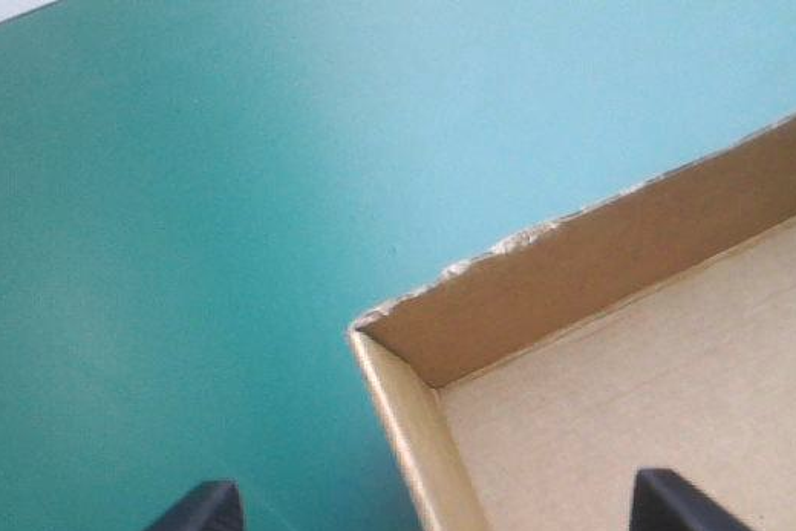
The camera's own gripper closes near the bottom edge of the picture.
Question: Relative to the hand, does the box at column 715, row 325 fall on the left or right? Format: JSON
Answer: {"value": "right"}

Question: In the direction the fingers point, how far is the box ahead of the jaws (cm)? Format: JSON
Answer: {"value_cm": 16.1}

